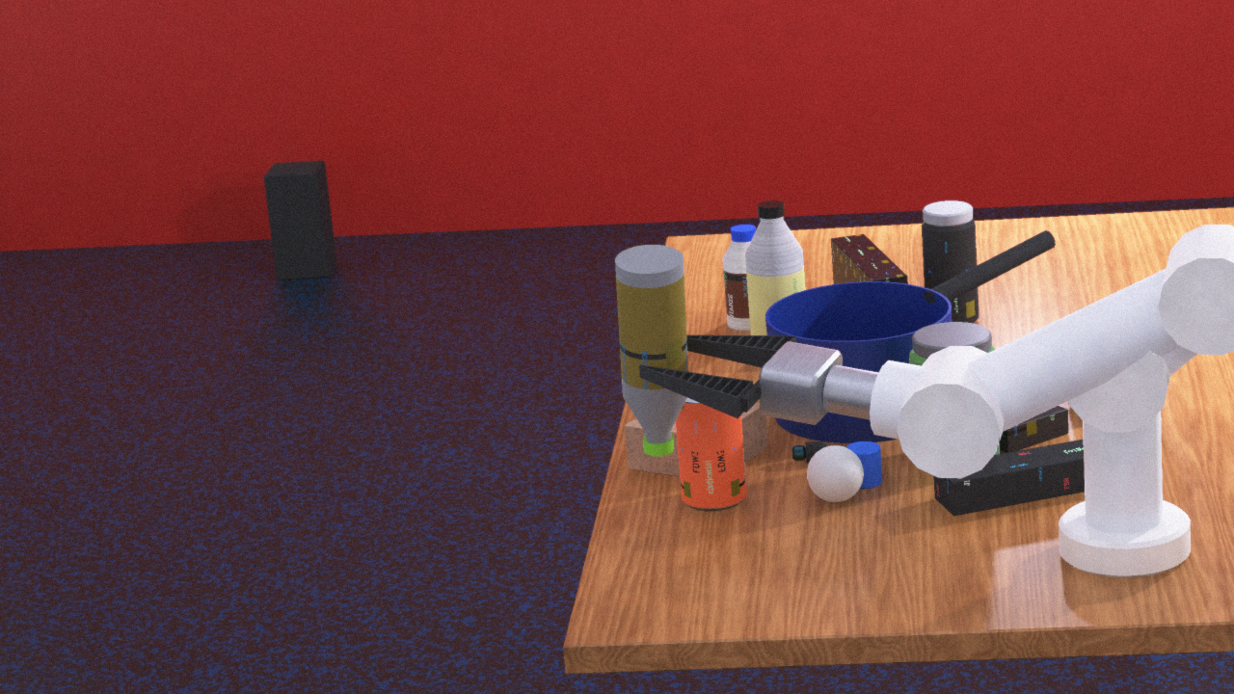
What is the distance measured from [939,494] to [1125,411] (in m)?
0.296

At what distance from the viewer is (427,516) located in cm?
443.3

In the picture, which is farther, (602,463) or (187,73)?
(187,73)

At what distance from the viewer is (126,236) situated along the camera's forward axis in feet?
19.828

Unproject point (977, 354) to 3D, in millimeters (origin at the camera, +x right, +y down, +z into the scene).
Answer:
(330, 7, 2531)

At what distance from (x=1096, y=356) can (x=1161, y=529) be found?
19.7 cm

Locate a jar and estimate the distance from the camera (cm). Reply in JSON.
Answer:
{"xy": [951, 252], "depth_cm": 319.7}

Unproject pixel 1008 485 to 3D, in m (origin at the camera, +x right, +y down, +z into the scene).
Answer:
(0.386, 0.136, 2.715)

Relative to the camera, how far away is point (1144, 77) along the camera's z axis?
18.552 ft

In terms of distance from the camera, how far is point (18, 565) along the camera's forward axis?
14.368 feet

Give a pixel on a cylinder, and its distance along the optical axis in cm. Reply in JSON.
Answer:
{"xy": [869, 462], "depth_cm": 278.4}

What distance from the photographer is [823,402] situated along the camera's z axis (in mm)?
2552

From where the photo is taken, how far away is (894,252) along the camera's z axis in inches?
139.13

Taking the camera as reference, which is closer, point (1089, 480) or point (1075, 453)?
point (1089, 480)

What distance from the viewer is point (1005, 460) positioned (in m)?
2.741

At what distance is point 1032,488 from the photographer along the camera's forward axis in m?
2.723

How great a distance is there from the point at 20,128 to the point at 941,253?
3.272 meters

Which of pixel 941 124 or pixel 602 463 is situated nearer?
pixel 602 463

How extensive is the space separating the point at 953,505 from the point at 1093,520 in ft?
0.591
